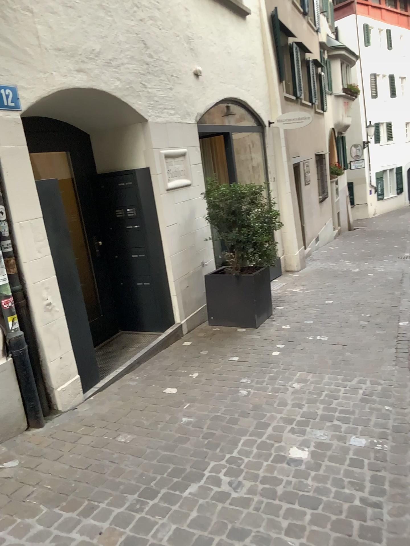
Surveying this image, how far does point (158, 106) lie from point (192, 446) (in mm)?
3343

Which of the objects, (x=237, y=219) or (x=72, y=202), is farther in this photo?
(x=237, y=219)

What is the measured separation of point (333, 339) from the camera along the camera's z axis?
442cm

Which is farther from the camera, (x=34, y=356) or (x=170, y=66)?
(x=170, y=66)

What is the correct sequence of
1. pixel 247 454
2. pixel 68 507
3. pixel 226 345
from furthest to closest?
1. pixel 226 345
2. pixel 247 454
3. pixel 68 507

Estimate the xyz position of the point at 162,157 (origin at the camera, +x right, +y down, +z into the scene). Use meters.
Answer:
(-0.45, -1.19, 4.74)

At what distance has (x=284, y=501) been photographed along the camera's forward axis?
7.22 ft

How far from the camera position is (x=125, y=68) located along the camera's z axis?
4133 mm

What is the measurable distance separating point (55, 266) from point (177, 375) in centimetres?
137

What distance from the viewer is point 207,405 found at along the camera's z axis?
328 cm

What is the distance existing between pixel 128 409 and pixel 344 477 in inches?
62.6

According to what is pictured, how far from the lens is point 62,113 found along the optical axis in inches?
157

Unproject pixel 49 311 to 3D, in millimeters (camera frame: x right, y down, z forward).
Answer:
(-1125, 287, 3264)

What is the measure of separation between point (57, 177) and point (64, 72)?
30.7 inches

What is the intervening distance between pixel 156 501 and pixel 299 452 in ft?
2.82

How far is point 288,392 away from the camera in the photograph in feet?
11.1

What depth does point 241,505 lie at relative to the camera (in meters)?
2.19

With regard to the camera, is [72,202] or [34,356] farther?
[72,202]

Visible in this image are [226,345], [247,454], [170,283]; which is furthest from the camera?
[170,283]

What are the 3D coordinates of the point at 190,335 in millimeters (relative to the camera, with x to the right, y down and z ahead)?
(-171, 688, 4922)

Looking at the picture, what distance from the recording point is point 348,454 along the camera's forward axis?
8.36 ft

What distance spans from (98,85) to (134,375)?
8.07 ft

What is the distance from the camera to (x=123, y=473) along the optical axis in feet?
8.21
